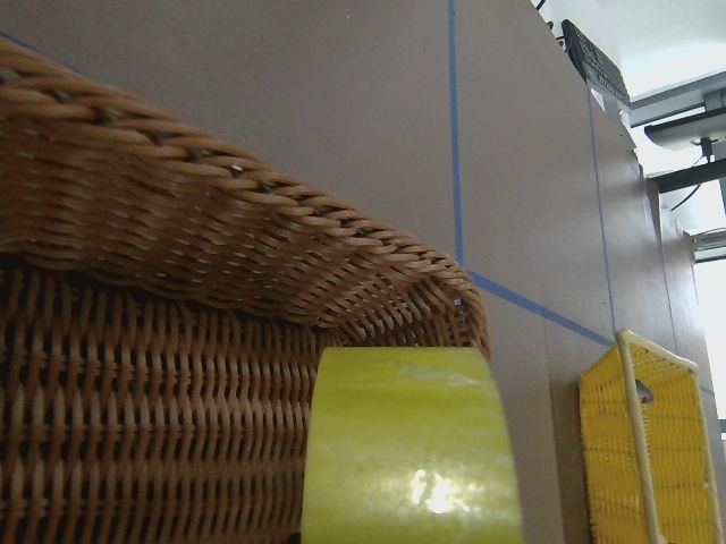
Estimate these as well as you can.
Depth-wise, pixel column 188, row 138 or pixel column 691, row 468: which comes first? Pixel column 188, row 138.
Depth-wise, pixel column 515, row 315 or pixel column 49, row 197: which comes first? Pixel column 49, row 197.
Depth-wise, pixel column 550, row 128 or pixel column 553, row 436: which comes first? Pixel column 553, row 436.
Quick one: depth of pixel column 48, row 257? Approximately 16.7 cm.
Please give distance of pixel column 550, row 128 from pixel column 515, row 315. Approximately 27.8 cm.
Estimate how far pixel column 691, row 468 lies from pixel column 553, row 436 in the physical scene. Approximately 26.9 cm.
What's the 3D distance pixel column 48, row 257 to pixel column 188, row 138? Approximately 6.4 cm.
